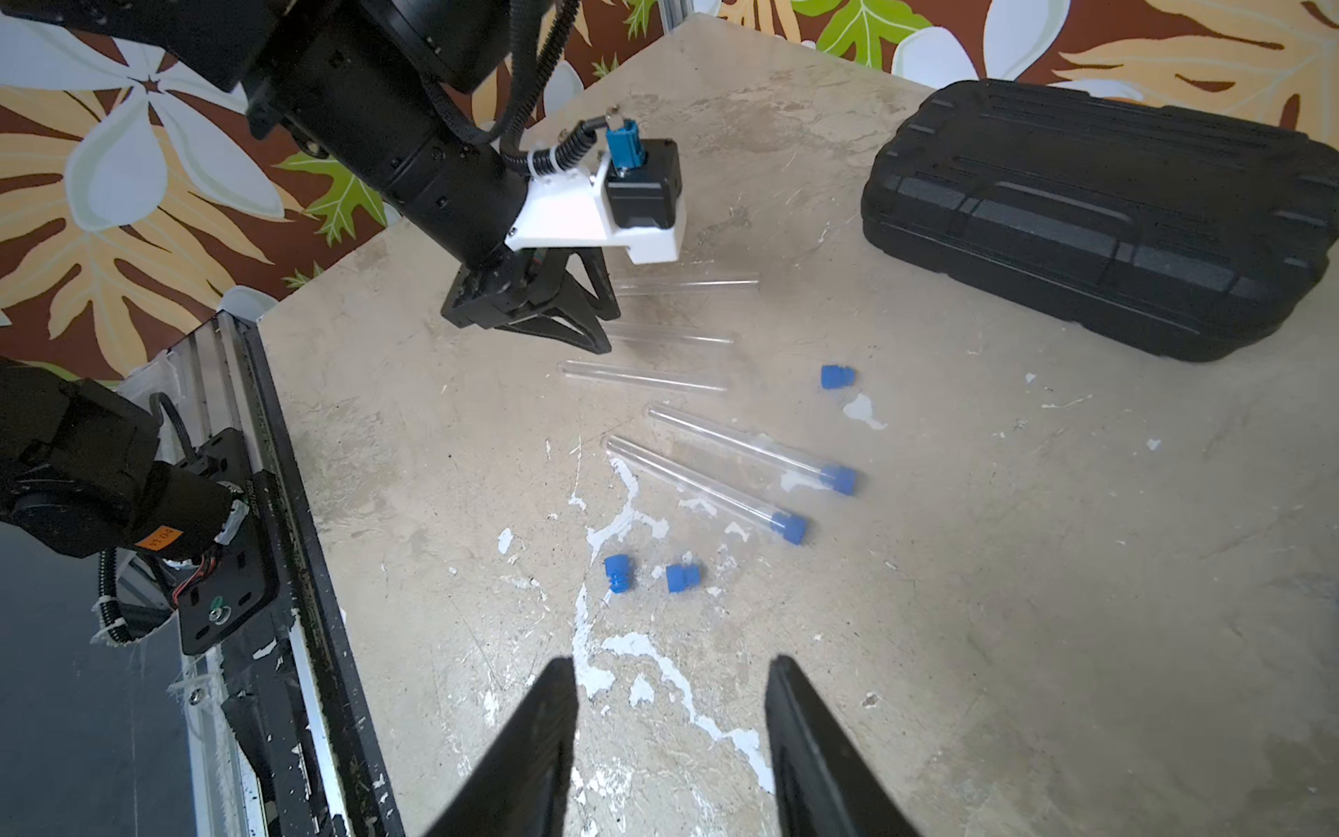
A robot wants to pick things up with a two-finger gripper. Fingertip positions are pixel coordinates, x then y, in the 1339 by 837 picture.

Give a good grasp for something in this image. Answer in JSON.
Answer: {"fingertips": [[683, 552], [686, 612]]}

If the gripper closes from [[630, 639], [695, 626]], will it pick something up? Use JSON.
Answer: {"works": false, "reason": "misses"}

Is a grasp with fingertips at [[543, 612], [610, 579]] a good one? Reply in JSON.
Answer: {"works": false, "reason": "finger_hits_object"}

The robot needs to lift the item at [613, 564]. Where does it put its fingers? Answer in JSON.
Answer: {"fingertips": [[594, 578], [645, 573]]}

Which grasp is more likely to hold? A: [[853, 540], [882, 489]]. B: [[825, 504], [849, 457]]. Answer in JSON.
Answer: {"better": "B", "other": "misses"}

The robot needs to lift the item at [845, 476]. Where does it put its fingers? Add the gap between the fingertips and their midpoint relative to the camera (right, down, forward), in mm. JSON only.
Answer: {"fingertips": [[823, 504], [850, 456]], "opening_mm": 37, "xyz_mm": [113, 39, 310]}

